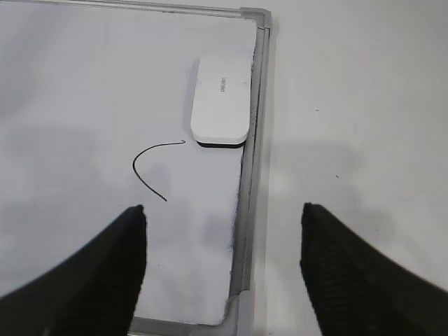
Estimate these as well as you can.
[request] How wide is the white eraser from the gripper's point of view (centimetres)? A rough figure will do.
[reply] 6cm
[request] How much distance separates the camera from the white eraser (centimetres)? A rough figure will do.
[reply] 37cm
